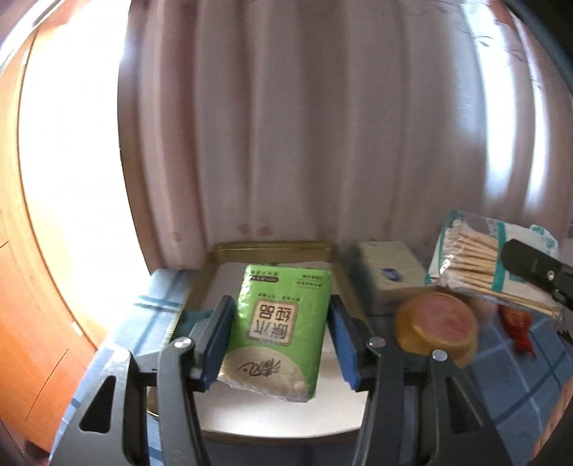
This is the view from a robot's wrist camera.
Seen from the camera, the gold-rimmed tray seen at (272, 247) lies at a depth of 35.9 cm.
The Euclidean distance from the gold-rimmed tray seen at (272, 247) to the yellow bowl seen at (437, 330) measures 27.0 cm.
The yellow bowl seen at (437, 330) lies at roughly 17.9 cm from the camera.
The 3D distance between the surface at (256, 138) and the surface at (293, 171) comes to 6.8 cm.
